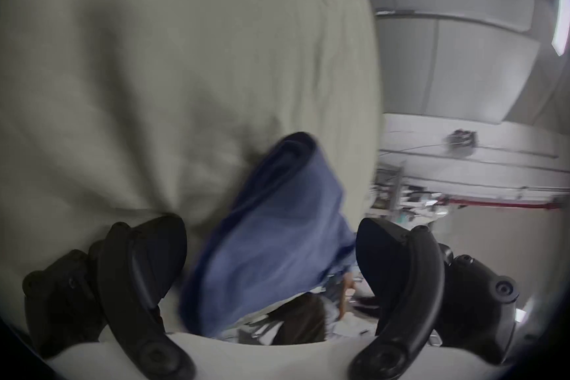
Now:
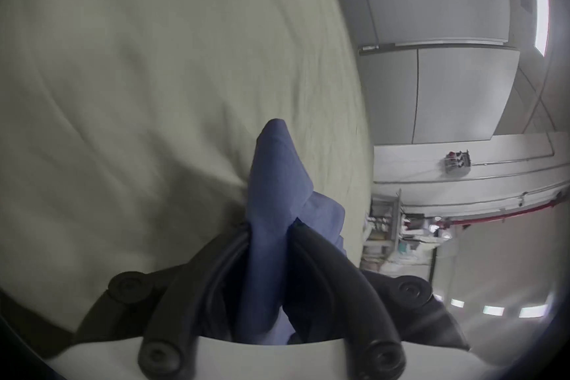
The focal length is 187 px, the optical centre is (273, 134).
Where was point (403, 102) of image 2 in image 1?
[417, 72]
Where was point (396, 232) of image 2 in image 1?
[396, 203]
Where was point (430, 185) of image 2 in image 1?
[433, 159]
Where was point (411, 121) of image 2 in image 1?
[423, 93]
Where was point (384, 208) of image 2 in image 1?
[387, 176]
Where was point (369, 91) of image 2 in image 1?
[383, 56]
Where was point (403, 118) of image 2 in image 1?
[415, 88]
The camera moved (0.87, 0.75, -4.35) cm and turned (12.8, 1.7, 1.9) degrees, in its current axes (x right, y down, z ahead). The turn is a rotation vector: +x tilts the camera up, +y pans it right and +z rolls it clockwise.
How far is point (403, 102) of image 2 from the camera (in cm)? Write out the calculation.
Match in image 1: (417, 72)
Lens distortion: too large to triangulate
Depth: about 144.4 cm
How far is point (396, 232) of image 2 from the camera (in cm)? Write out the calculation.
Match in image 1: (396, 203)
Lens distortion: too large to triangulate
Depth: about 148.0 cm
